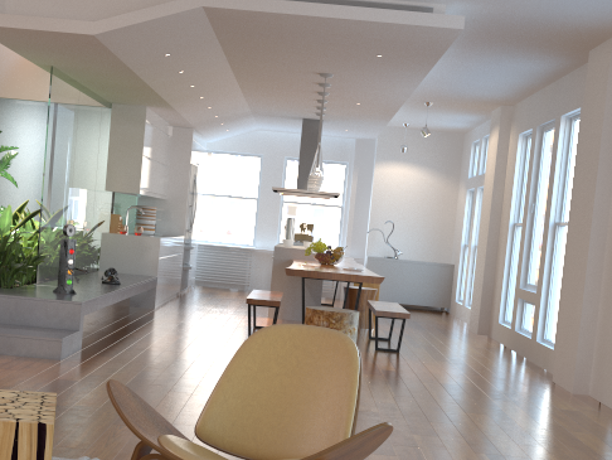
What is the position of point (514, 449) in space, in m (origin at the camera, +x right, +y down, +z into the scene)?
(1.12, 1.18, 5.96)

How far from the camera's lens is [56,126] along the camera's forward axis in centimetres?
1002

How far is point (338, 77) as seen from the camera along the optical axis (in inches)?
425

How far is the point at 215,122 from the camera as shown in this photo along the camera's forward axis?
15.1 metres

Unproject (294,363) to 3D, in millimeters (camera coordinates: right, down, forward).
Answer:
(-42, 464, 3861)

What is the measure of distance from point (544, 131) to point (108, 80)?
4442 millimetres

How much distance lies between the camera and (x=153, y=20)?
7852 mm

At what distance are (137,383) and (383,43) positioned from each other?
335 centimetres

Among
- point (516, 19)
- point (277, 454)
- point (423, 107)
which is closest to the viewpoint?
point (277, 454)

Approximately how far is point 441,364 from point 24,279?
3.66 meters

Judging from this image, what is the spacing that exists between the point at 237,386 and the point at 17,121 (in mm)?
10165

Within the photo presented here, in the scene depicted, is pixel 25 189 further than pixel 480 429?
Yes

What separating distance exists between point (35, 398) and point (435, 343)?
8.78 metres

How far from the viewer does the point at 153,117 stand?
43.3 ft

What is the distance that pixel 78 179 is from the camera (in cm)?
1119

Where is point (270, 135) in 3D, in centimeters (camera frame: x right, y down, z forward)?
(-57, -148, 1774)

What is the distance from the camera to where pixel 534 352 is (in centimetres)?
1064

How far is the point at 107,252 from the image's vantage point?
498 inches

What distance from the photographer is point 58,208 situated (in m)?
10.4

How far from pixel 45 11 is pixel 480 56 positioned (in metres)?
3.92

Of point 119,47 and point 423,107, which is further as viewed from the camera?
point 423,107

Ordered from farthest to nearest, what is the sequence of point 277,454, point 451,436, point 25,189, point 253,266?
point 253,266 > point 25,189 > point 451,436 > point 277,454

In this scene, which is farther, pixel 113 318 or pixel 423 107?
pixel 423 107
